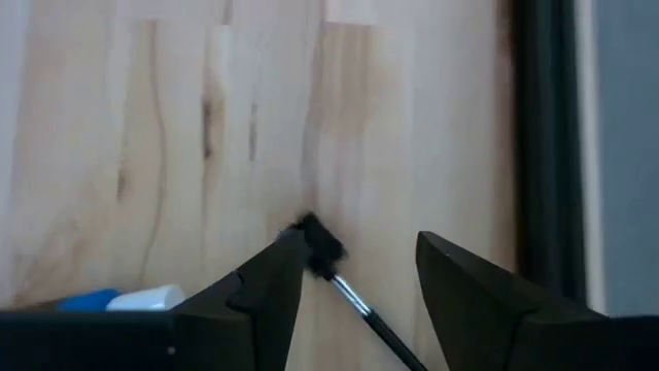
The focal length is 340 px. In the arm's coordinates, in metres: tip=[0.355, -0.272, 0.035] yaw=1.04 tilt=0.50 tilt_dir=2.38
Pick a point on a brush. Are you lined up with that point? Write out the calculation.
Brush: at (325, 246)
Where the gripper would land: (341, 239)
Offset right in the picture ≈ -0.007 m
Offset up in the picture ≈ -0.003 m
Picture right, in the arm's axes = (cos(yaw), sin(yaw)) = (cos(1.04), sin(1.04)) = (0.506, 0.862)
Picture up, in the arm's axes = (-sin(yaw), cos(yaw)) = (-0.862, 0.506)
Move = offset right * picture right + offset up * picture up = -0.007 * (0.506, 0.862) + (-0.003) * (-0.862, 0.506) = (-0.001, -0.008) m
New position = tip + move = (0.355, -0.272) + (-0.001, -0.008) = (0.354, -0.280) m
Distance to move = sqrt((-0.001)^2 + (-0.008)^2) = 0.008 m
Lined up (within 0.02 m)? 0.008 < 0.02, so yes
